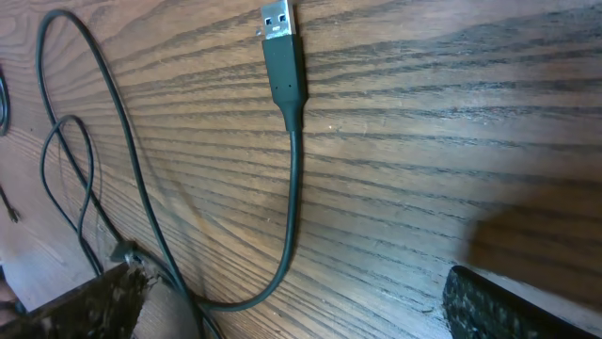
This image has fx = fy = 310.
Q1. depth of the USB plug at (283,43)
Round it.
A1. 11 cm

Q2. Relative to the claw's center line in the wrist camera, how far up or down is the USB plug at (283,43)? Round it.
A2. 7 cm up

